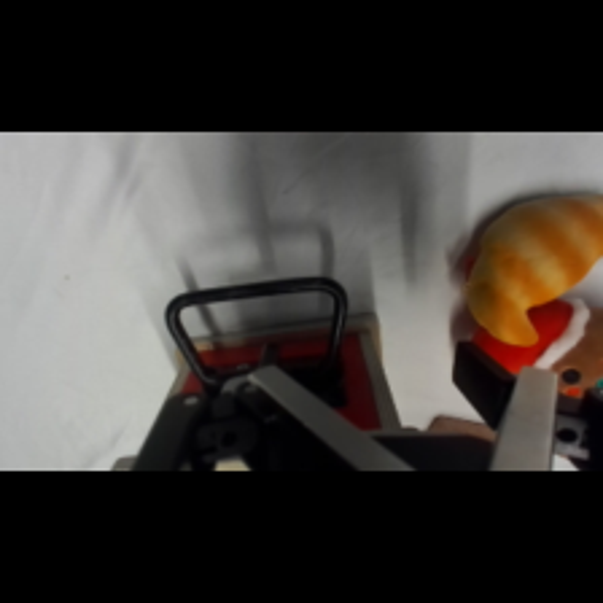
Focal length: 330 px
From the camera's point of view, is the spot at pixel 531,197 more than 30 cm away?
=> nope
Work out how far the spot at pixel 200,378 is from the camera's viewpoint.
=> 19.5 cm
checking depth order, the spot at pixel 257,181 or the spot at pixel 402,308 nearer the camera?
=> the spot at pixel 257,181
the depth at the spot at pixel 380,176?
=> 19.6 cm
